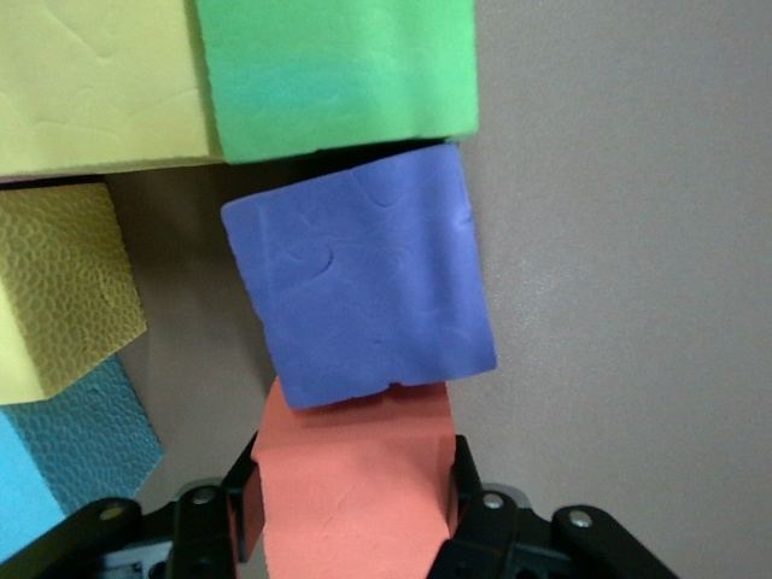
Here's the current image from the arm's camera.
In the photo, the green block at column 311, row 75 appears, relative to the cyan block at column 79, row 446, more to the right.
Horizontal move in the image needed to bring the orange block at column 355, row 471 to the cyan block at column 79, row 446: left.
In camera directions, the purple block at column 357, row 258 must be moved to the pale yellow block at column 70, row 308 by 92 millimetres to the left, 13 millimetres down and 30 millimetres forward.
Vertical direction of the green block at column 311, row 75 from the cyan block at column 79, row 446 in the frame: up
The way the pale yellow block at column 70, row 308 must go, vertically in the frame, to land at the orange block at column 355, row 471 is down.
